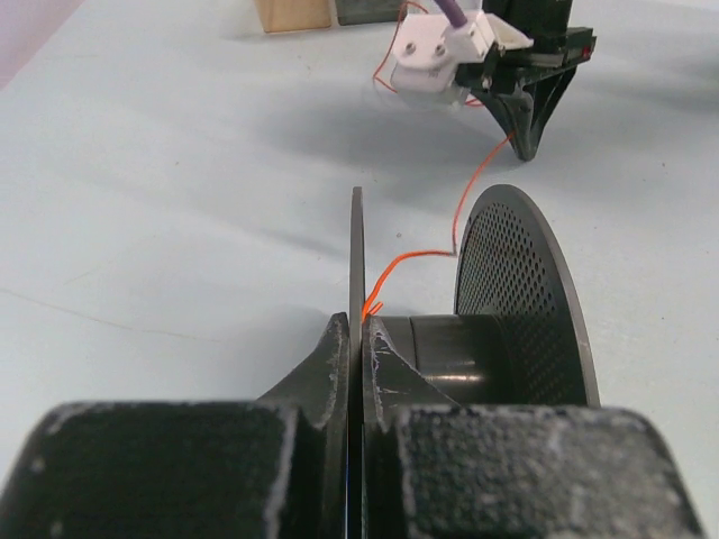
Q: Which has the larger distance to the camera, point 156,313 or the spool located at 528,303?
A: point 156,313
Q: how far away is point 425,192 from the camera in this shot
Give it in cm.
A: 37.4 centimeters
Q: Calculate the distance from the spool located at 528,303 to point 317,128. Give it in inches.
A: 12.1 inches
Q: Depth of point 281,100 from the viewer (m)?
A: 0.428 meters
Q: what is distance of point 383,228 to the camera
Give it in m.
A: 0.362 meters
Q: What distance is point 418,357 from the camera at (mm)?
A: 180 millimeters
